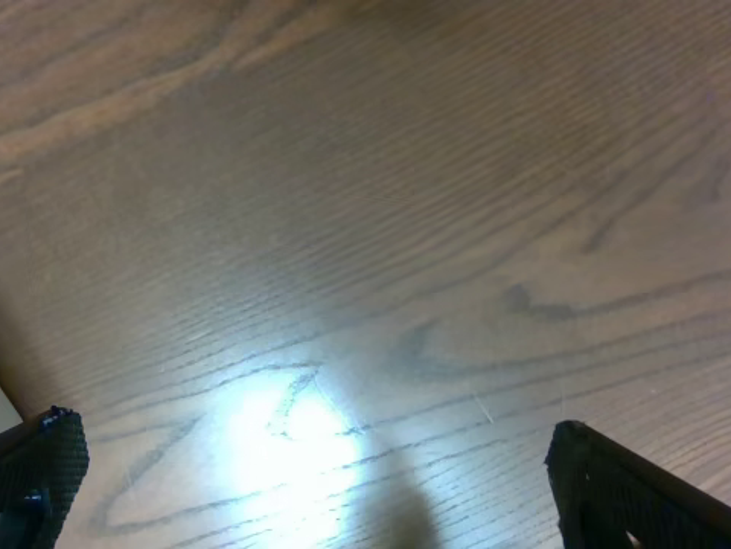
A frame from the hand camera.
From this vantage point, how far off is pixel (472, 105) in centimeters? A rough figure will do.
About 29 centimetres
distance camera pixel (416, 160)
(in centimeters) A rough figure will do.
About 29 centimetres
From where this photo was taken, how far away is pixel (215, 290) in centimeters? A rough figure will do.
About 29 centimetres
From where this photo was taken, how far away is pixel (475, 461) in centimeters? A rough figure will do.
About 33 centimetres
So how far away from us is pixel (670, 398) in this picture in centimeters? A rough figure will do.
About 33 centimetres
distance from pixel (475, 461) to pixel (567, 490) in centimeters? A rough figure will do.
About 25 centimetres
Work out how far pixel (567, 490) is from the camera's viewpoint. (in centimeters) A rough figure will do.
About 9 centimetres
